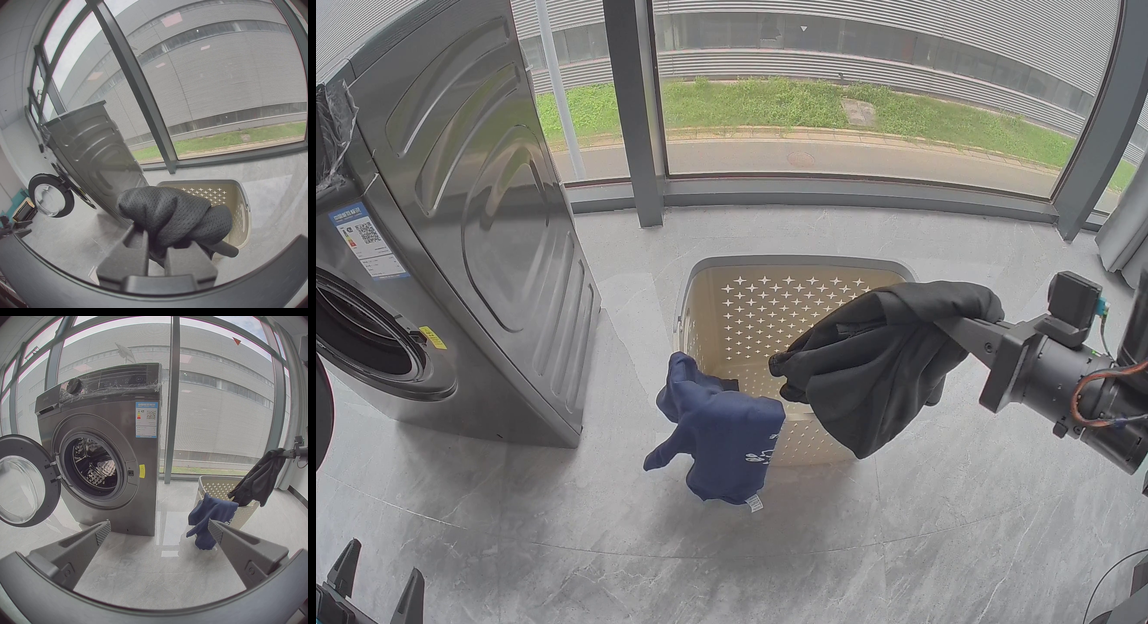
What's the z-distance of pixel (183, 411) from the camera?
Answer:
37.4 inches
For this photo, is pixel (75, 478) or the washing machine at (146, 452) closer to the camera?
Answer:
The washing machine at (146, 452)
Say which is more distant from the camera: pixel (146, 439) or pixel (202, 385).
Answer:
Pixel (202, 385)
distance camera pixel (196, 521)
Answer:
20.0 inches
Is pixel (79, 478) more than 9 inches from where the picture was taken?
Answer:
Yep
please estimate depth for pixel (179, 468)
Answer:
49.0 inches
